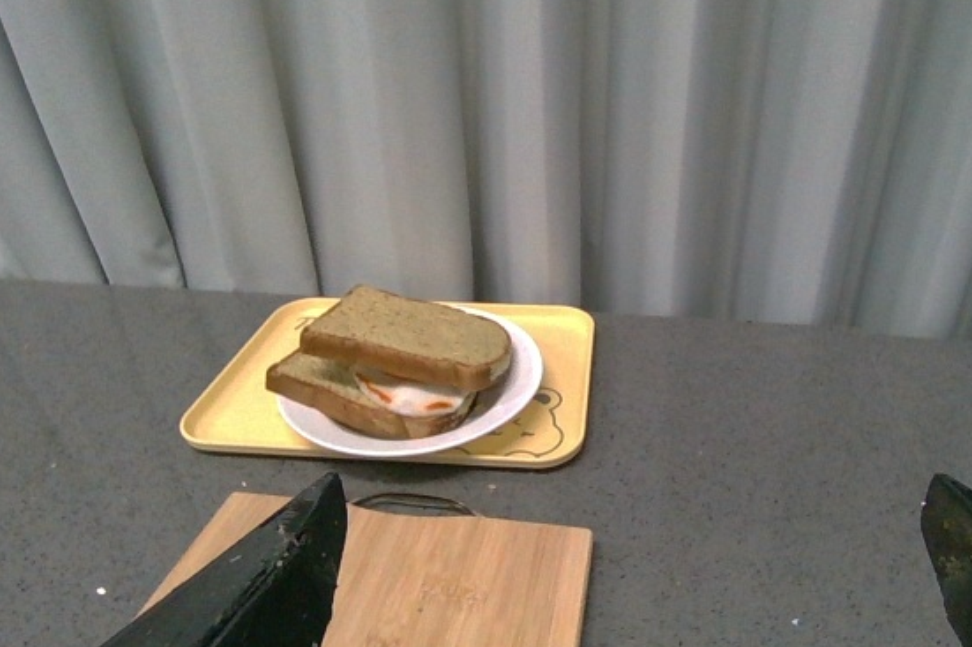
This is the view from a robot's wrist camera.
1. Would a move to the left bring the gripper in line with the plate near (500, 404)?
yep
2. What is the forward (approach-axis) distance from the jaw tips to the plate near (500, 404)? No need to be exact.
about 36cm
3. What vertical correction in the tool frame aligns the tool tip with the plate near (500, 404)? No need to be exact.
down: 24cm
